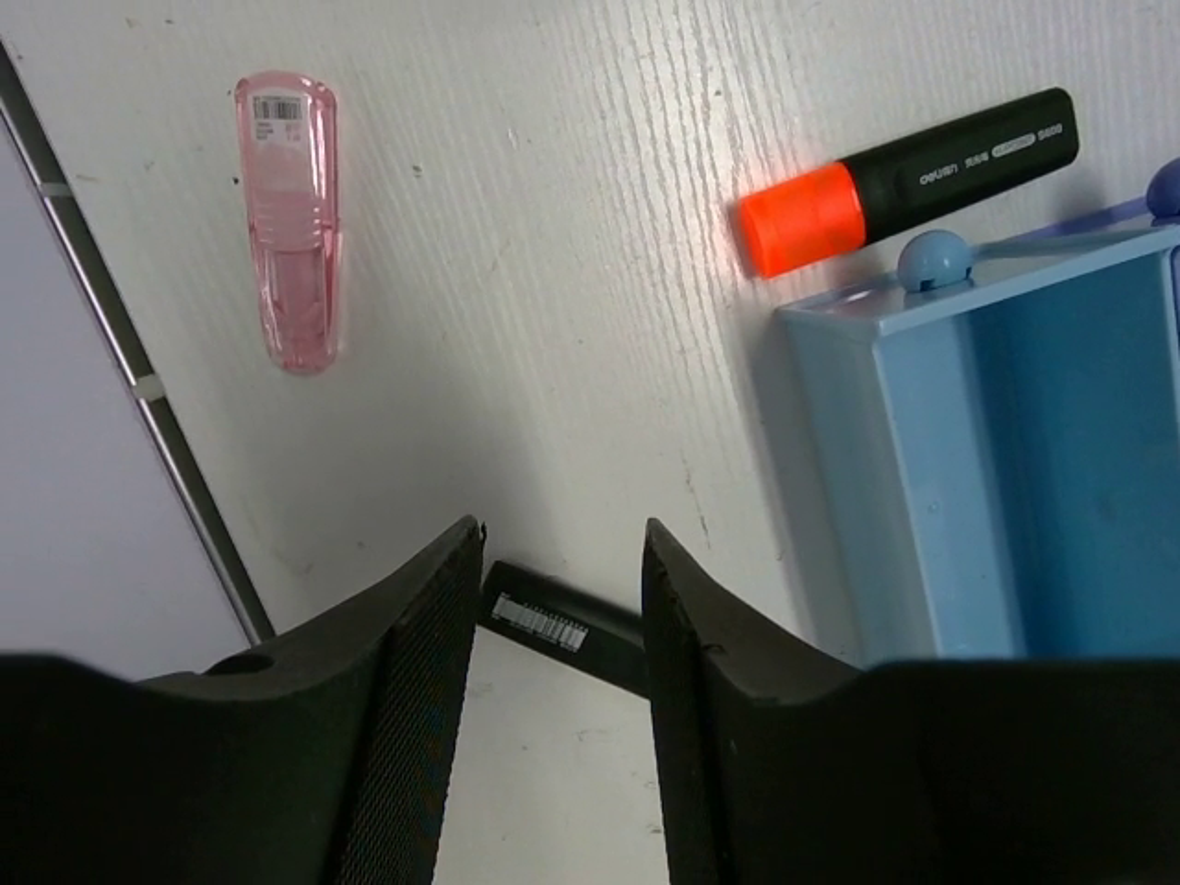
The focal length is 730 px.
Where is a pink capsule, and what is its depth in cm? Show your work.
Pixel: (290, 212)
Edge pixels: (284, 72), (295, 372)
Span in pixels = sqrt((295 - 284)^2 + (372 - 72)^2) = 300 px
Physical span: about 8.7 cm
Depth = focal length * physical span / span in pixels = 730 * 8.7 / 300 = 21.2 cm
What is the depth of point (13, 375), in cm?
22.6
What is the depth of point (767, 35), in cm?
21.7
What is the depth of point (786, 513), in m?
0.255
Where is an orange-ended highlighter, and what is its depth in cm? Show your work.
Pixel: (911, 176)
Edge pixels: (736, 245), (1075, 122)
Span in pixels = sqrt((1075 - 736)^2 + (245 - 122)^2) = 361 px
Physical span: about 10.8 cm
Depth = focal length * physical span / span in pixels = 730 * 10.8 / 361 = 21.8 cm
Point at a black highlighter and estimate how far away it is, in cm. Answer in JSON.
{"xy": [555, 627], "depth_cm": 24.7}
